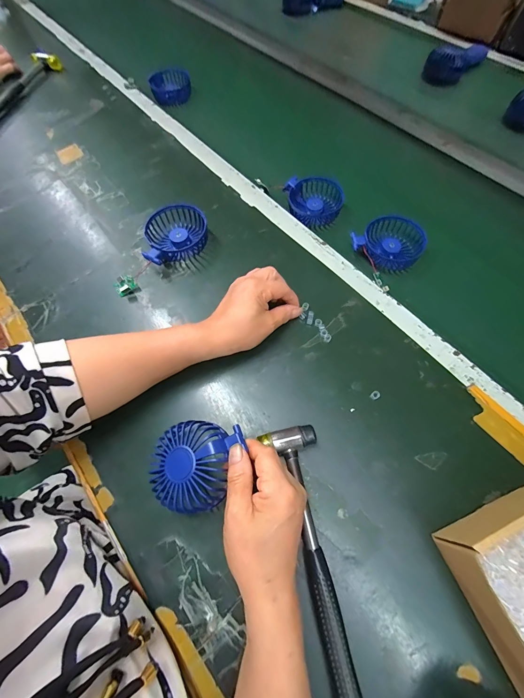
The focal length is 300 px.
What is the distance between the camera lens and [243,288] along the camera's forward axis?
1.127 ft

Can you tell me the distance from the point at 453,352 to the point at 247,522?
0.317 m

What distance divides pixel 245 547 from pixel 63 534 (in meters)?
0.161

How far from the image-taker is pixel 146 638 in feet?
0.764

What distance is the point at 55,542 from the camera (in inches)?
9.61

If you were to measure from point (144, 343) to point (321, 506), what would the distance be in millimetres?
248

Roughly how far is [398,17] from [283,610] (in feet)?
4.456

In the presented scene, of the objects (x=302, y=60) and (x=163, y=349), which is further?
(x=302, y=60)

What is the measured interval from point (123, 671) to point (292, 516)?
0.158m

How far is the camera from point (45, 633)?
0.669ft

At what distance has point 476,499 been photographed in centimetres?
30.3

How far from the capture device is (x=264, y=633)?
8.69 inches

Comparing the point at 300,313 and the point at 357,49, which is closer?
the point at 300,313

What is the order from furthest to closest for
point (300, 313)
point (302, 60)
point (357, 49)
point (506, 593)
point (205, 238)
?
point (357, 49) → point (302, 60) → point (205, 238) → point (300, 313) → point (506, 593)

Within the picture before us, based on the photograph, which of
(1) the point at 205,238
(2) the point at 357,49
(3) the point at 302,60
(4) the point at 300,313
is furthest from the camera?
(2) the point at 357,49

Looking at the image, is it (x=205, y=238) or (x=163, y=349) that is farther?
(x=205, y=238)

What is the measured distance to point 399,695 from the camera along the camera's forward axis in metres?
0.252

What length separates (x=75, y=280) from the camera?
43.7cm

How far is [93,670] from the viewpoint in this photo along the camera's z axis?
0.656ft

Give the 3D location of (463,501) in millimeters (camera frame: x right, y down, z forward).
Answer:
(202, 154, 302)

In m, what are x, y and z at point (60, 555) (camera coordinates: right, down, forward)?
(-0.159, 0.163, 0.238)

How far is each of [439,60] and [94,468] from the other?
40.48 inches

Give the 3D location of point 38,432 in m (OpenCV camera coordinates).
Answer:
(-0.202, 0.075, 0.272)
